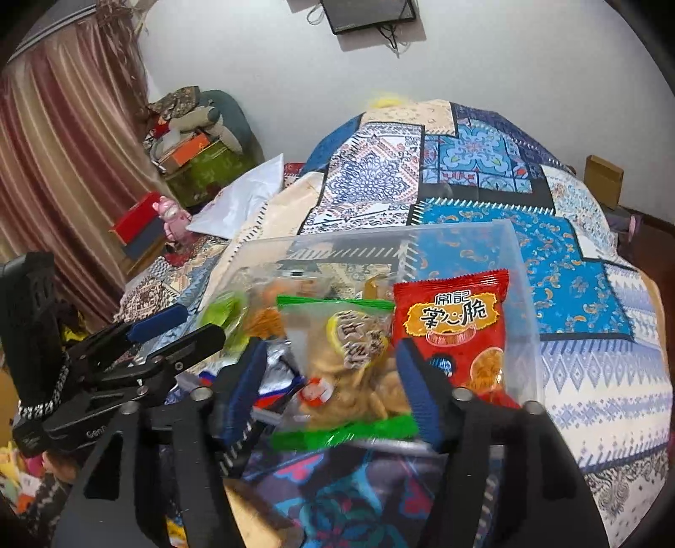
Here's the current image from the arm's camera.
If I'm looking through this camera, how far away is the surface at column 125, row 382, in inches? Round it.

4 in

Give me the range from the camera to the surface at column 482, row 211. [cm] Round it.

28 cm

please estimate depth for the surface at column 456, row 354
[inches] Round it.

5 in

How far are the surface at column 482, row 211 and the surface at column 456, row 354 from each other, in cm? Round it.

23 cm

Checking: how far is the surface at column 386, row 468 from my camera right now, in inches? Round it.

6 in

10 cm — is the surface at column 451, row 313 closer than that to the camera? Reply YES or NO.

NO

